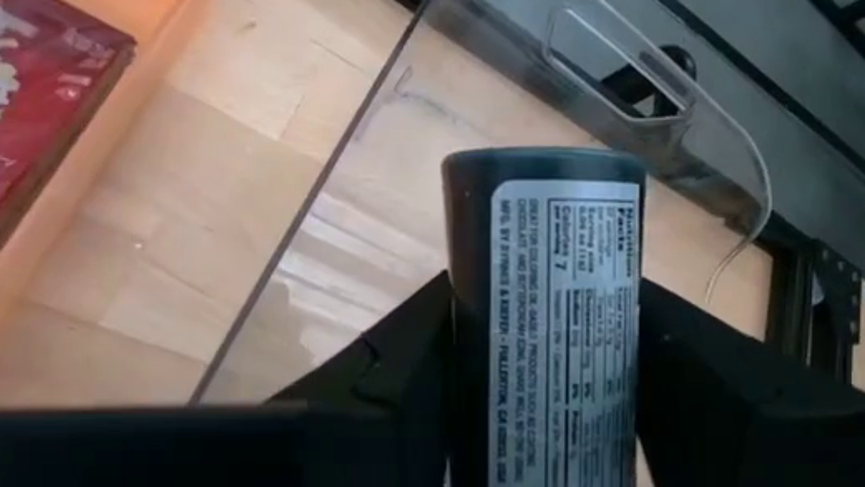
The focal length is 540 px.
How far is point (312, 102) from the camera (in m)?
0.248
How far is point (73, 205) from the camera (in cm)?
19.4
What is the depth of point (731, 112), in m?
1.817
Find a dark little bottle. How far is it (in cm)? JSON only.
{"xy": [543, 290], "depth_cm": 7.5}
